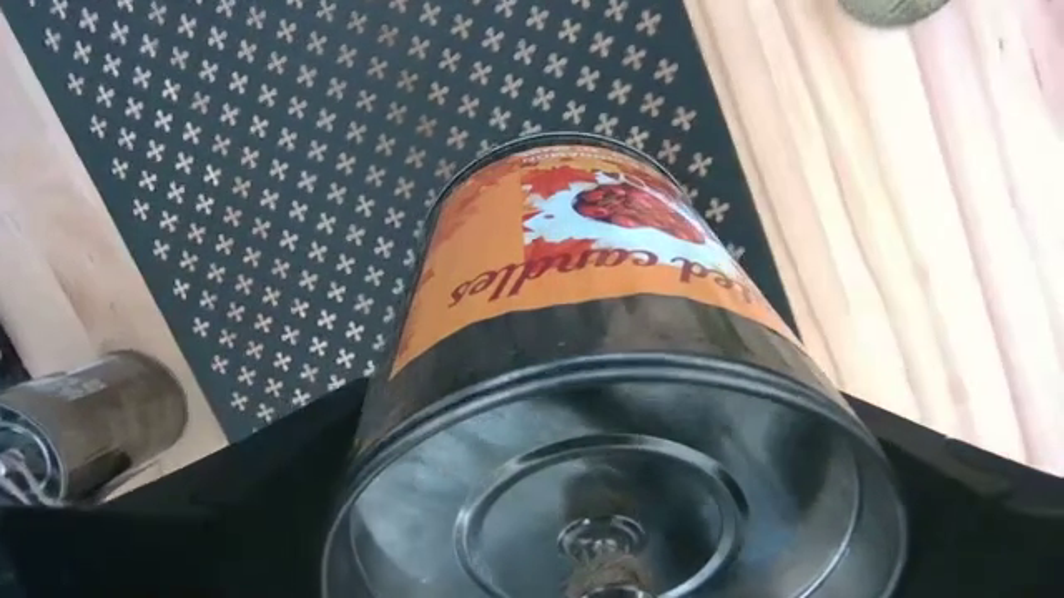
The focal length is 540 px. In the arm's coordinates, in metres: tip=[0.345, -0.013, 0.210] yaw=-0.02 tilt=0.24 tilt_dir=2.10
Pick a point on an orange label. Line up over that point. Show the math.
Orange label: at (571, 230)
Going straight down, the gripper lands at: (580, 393)
Gap right in the image ≈ -0.002 m
Gap up in the image ≈ 0.033 m
Image right, in the arm's axes = (cos(yaw), sin(yaw)) = (cos(-0.02), sin(-0.02)) = (1.000, -0.020)
Image up, in the arm's axes = (-sin(yaw), cos(yaw)) = (0.020, 1.000)
Move = gap right × image right + gap up × image up = -0.002 × (1.000, -0.020) + 0.033 × (0.020, 1.000) = (-0.001, 0.033) m
Target = tip + move = (0.345, -0.013) + (-0.001, 0.033) = (0.344, 0.020) m
Length of the move = √((-0.001)² + 0.033²) = 0.033 m
Lined up already (within 0.02 m)? 0.033 ≥ 0.02, so no
